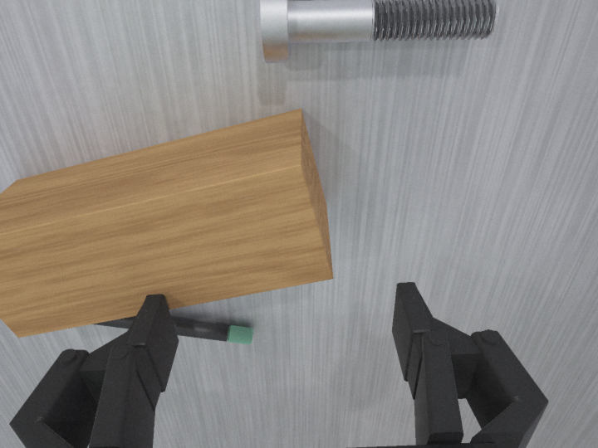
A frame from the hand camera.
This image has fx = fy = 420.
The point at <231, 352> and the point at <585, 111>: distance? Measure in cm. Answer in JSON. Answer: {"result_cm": 19.8}
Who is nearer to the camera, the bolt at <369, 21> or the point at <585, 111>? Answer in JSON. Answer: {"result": "bolt at <369, 21>"}
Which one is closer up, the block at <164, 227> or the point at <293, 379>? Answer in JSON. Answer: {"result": "block at <164, 227>"}
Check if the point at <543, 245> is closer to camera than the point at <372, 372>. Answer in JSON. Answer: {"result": true}
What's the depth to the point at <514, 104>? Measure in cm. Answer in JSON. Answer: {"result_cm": 15.2}
